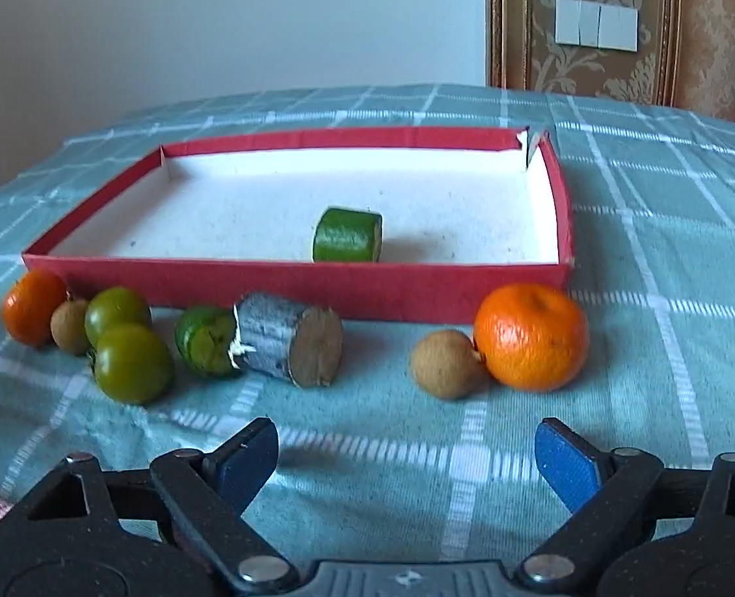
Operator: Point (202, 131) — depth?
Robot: 53 cm or so.
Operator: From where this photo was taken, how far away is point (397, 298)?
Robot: Depth: 20 cm.
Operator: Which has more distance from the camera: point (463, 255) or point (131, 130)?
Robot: Point (131, 130) is the farther one.
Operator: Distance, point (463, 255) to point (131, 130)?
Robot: I get 56 cm.
